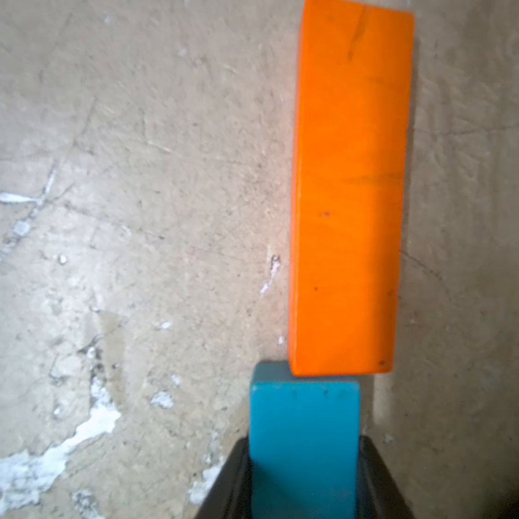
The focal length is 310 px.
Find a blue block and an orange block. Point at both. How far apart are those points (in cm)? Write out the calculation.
Blue block: pixel (304, 412), depth ≈ 8.3 cm
Orange block: pixel (356, 39), depth ≈ 7.8 cm
Gap in the image plane ≈ 9.0 cm
Depth gap = 8.3 − 7.8 = 0.5 cm
Total distance = √(gap in the image plane² + depth gap²) = √(9.0² + 0.5²) = 9.0 cm
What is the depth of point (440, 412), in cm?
10.8
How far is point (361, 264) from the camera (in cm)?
8.3
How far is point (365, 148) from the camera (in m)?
0.08
